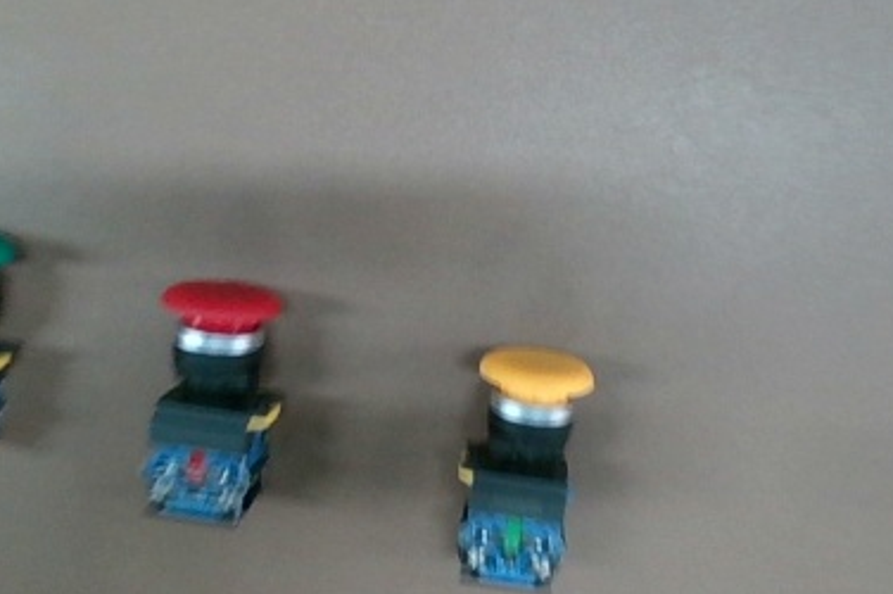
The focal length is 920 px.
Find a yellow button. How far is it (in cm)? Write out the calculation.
Position in the image: (537, 376)
Endpoints: (483, 376), (592, 376)
Apparent span = 592 - 483 = 109 px
Actual span: about 3.7 cm
Distance from the camera = focal length * actual span / apparent span = 920 * 3.7 / 109 = 31.2 cm
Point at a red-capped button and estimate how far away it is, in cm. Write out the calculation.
Position in the image: (210, 305)
Endpoints: (167, 307), (281, 307)
Apparent span = 281 - 167 = 114 px
Actual span: about 3.7 cm
Distance from the camera = focal length * actual span / apparent span = 920 * 3.7 / 114 = 29.9 cm
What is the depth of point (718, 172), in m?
0.327
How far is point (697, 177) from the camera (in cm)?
32.7
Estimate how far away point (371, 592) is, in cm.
34.8
